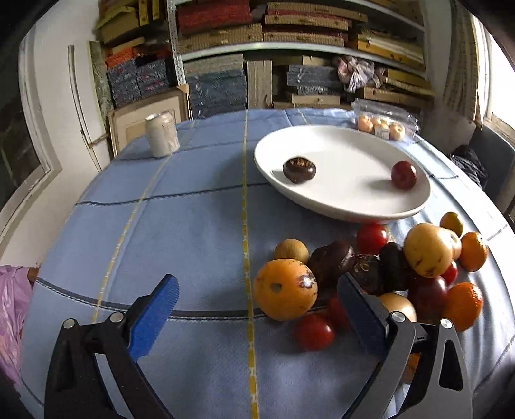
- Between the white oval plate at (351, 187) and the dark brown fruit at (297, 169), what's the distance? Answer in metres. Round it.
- 0.08 metres
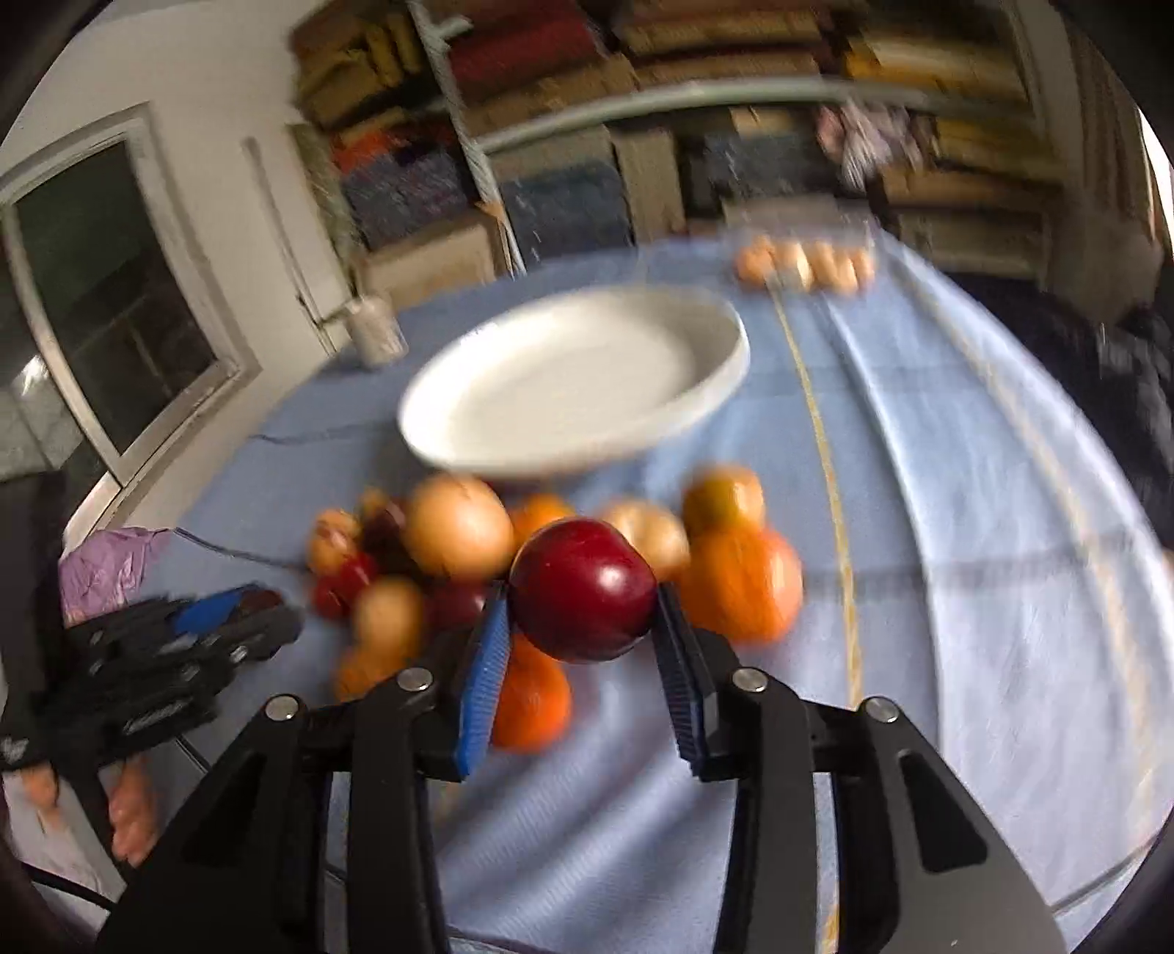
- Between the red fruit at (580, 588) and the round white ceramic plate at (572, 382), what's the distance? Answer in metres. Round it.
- 0.26 metres
